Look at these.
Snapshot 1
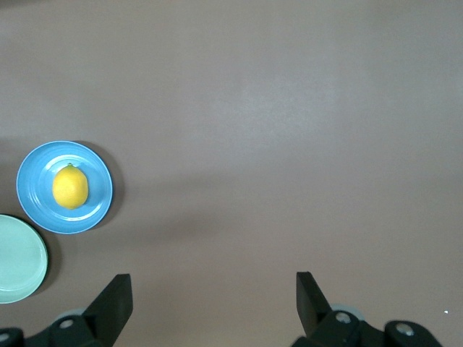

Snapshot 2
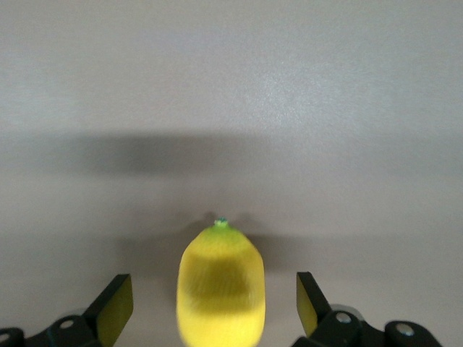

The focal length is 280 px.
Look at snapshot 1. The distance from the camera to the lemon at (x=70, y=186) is 54.5 cm.
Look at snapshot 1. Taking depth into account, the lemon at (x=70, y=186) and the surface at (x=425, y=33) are 78.8 cm apart.
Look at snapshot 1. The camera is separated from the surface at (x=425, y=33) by 58.0 cm.
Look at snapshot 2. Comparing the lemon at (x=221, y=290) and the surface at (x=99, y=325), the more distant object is the lemon at (x=221, y=290).
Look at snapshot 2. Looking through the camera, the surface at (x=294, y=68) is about 19.1 cm away.
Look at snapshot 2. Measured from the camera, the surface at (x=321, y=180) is 20.4 cm away.
